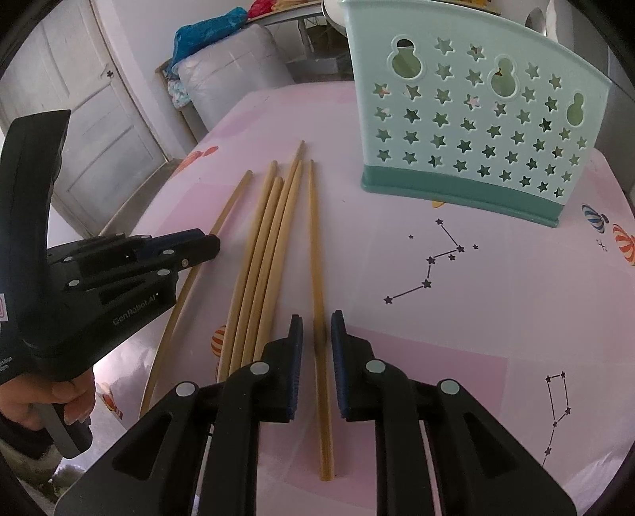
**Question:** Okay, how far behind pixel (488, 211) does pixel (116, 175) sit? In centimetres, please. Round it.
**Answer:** Estimated 101 cm.

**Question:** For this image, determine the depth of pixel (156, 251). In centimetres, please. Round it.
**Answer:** That's 13 cm.

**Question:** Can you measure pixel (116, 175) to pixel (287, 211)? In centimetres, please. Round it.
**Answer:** They're about 174 cm apart.

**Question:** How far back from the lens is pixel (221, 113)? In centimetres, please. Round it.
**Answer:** About 82 cm from the camera.

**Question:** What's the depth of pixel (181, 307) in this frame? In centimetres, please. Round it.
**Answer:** 15 cm from the camera.

